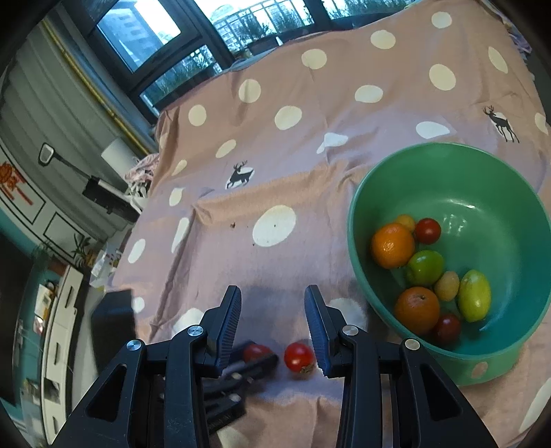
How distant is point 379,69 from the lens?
1.104ft

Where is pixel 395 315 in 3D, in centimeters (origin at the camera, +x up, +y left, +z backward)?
(-6.3, -9.7, -14.3)

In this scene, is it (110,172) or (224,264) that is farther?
(110,172)

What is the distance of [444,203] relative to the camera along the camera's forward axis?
18.3cm

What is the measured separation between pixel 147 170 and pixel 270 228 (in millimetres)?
670

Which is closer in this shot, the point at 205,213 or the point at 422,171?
the point at 422,171

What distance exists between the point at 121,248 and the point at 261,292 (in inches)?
67.60

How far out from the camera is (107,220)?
5.343 feet

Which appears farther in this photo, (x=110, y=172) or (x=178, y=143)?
(x=110, y=172)

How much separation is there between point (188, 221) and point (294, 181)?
19.9 cm

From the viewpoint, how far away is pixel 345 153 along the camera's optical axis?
0.950 feet

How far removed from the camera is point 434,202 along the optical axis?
0.189 metres

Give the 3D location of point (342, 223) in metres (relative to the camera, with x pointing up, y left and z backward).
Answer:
(0.015, -0.075, -0.227)

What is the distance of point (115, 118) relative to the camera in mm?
824

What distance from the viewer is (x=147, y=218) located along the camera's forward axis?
1.682ft

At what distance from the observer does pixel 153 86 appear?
0.939 metres

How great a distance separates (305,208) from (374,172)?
0.421 feet

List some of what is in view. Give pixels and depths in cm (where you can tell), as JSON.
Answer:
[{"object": "bowl", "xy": [517, 207]}, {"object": "brighter tomato", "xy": [299, 357], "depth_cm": 16.3}]
